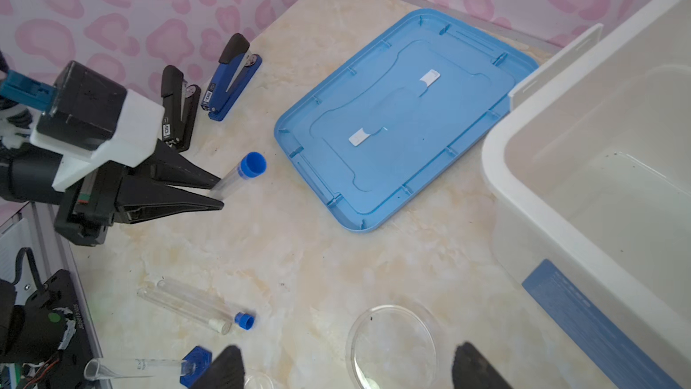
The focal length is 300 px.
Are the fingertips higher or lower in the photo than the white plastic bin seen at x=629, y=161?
Lower
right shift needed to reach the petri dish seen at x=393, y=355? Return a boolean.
True
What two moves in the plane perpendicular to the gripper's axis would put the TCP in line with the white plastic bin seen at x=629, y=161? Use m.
Right: 0.314 m, then down: 0.032 m
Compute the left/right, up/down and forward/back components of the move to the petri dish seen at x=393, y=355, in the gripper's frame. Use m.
Right: 0.052 m, then down: 0.193 m, then forward: 0.142 m
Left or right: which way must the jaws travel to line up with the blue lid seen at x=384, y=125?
Right
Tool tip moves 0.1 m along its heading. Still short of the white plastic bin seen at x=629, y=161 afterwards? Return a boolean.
True
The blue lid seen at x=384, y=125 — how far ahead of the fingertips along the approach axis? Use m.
0.364 m
